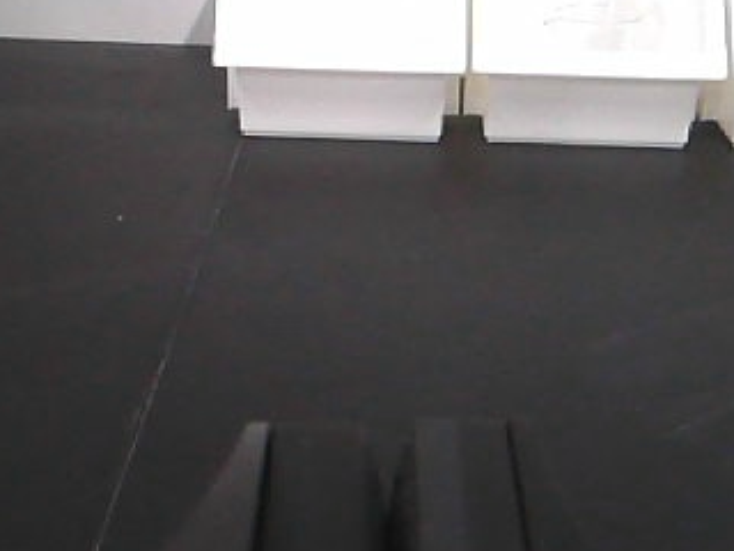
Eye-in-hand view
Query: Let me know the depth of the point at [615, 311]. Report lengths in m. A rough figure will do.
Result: 0.52 m.
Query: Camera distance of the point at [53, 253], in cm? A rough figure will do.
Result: 55 cm.
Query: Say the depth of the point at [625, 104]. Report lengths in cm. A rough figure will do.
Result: 69 cm.
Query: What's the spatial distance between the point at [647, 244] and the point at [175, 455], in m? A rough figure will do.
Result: 0.28 m.
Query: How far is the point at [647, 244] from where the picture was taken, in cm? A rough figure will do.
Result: 58 cm.
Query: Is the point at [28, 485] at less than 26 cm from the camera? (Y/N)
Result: N.
